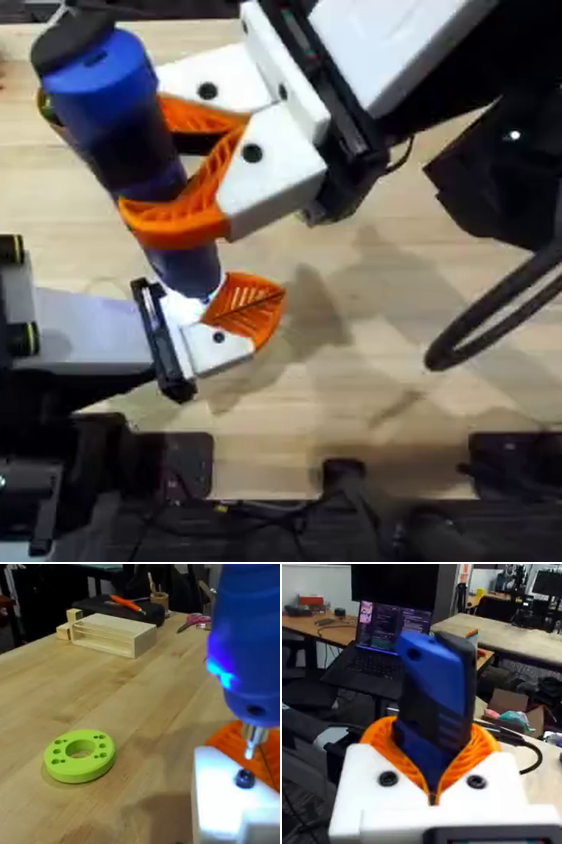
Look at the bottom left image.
What's the range from the camera to pixel 106,712? (Unit: centimeters) Say it as you would aloud. forty-nine centimetres
Kindly provide the distance between pixel 19,723 and pixel 12,669. (Unit: centimeters) Say it as you would aloud. twenty centimetres
For the log: distance between pixel 72,642 and pixel 151,662? (Unit: centimeters) Say it as you would aloud. twenty-three centimetres
Which is nearer to the camera, would you say: pixel 72,642 or pixel 19,723? pixel 19,723
Is pixel 89,789 nearer to the camera than pixel 41,649, or the other way round? pixel 89,789
Can you measure pixel 89,789 to pixel 106,712? (Unit: centimeters) Say it as you would aloud. sixteen centimetres
please estimate depth for pixel 151,662
(Unit: centimeters) Say it as you would aloud. sixty-six centimetres
